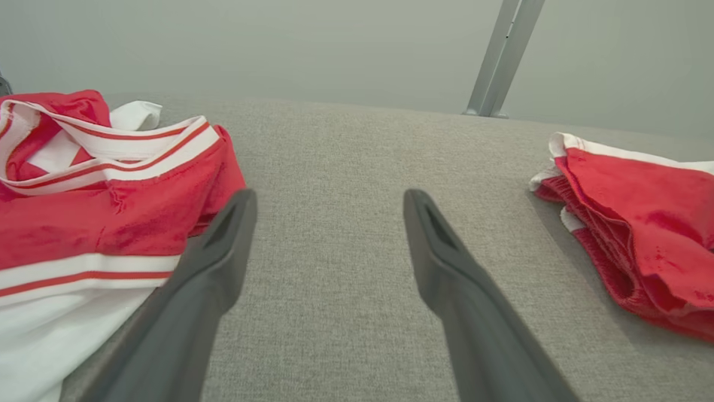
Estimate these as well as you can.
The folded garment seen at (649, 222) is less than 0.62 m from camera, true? Yep.
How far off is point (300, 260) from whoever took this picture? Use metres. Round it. Approx. 0.23 m.
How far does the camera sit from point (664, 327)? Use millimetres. Approx. 238 mm.
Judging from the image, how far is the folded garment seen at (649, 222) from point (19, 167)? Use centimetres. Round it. Approx. 43 cm.
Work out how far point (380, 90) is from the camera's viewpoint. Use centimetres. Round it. Approx. 76 cm.
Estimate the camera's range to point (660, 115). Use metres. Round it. Approx. 0.86 m.
